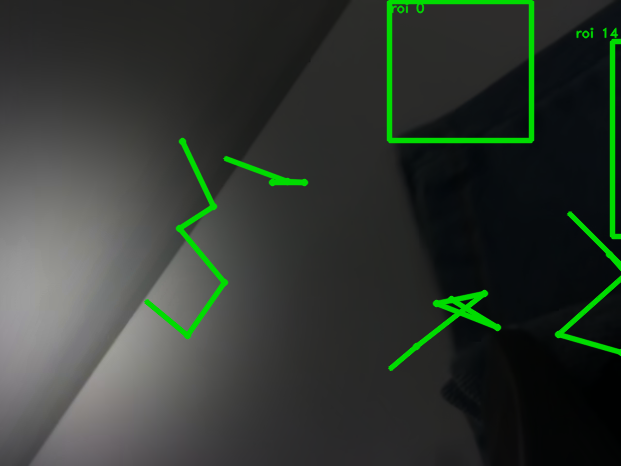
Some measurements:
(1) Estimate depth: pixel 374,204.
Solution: Approx. 23.5 cm.
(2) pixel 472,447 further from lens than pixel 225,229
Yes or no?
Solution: No.
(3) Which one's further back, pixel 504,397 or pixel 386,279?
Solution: Pixel 386,279.
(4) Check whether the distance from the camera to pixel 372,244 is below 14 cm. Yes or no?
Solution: No.
